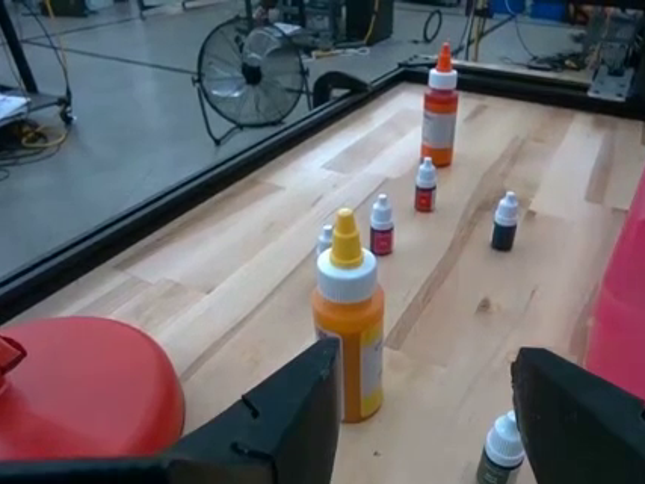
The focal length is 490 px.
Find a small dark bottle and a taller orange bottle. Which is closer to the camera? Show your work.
Small dark bottle: at (506, 214), depth ≈ 39.1 cm
Taller orange bottle: at (441, 77), depth ≈ 47.9 cm
Depths: 39.1 < 47.9
Closer: small dark bottle
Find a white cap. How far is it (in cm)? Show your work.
Position in the image: (502, 443)
Edges: (496, 419), (508, 466)
Size in pixels = √((508 − 496)² + (466 − 419)²) = 49 px
Real size ≈ 2.1 cm
Depth = focal length × real size / size in pixels = 490 × 2.1 / 49 = 21.0 cm
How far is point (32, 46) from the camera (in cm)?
251.1
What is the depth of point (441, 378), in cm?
29.8
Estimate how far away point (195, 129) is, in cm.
213.8
